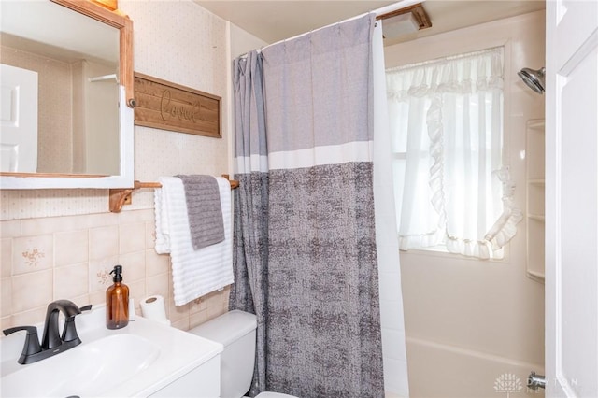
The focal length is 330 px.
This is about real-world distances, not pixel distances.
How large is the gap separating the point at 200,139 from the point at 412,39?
5.15 ft

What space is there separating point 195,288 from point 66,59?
990 millimetres

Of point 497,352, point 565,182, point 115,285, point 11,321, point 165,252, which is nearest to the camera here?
point 565,182

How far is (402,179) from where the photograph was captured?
228 cm

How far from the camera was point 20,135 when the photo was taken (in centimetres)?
98

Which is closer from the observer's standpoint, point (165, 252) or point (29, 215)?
point (29, 215)

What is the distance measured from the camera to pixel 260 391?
1666 mm

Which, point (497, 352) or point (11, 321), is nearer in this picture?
point (11, 321)

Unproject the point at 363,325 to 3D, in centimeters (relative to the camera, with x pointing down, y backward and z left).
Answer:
(55, -143, -28)

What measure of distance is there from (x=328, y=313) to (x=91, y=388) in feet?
3.03

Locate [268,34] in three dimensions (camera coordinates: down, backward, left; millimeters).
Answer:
(-998, -1992, 184)

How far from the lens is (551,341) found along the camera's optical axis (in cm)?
79

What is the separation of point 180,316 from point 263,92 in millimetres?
1186

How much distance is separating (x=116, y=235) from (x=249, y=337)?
2.61ft

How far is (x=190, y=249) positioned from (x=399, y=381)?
42.0 inches

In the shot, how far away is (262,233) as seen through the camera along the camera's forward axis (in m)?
1.75

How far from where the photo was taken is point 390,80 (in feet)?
7.56

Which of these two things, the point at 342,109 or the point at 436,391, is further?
the point at 436,391

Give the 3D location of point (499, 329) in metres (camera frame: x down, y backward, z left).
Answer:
(0.78, -1.98, -1.20)

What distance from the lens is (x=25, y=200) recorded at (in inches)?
41.4

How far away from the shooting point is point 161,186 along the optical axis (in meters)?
1.37

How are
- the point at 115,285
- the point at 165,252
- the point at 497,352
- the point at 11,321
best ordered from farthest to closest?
the point at 497,352 > the point at 165,252 > the point at 115,285 > the point at 11,321

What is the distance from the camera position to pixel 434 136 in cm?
209
